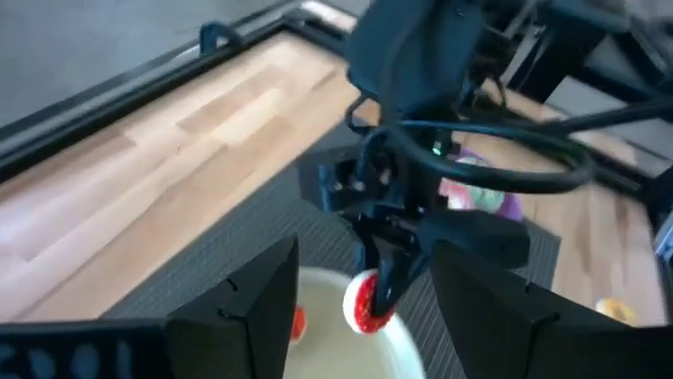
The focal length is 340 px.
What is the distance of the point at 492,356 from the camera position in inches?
2.88

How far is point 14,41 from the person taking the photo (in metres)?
1.684

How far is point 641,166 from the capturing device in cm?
62.8

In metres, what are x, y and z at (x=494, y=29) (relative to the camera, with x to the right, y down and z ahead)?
(0.106, -0.107, 0.227)

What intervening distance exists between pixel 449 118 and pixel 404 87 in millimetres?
28

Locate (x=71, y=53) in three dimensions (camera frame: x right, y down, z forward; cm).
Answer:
(-134.0, -68.8, 172.6)

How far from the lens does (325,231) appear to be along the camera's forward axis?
1.359 ft

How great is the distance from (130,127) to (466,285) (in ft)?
1.565

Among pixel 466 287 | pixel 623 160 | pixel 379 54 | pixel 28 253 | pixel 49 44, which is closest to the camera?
pixel 466 287

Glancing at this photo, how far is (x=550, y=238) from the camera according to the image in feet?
1.622

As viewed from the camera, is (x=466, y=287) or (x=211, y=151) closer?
(x=466, y=287)

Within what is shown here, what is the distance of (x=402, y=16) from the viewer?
0.174 metres

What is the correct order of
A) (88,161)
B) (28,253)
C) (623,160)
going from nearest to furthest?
(28,253), (88,161), (623,160)

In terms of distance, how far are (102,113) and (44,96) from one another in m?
1.535

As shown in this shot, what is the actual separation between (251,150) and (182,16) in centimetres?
219.5

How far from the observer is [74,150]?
0.399m

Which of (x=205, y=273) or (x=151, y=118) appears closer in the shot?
(x=205, y=273)

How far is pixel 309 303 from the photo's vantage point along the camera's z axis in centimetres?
34.5

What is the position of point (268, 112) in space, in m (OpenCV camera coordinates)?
(-0.104, -0.117, 0.524)

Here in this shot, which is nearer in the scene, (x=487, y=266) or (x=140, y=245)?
(x=487, y=266)

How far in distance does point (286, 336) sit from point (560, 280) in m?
0.484

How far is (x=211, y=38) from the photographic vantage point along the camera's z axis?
58.5cm

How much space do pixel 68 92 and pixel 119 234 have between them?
1.668 meters
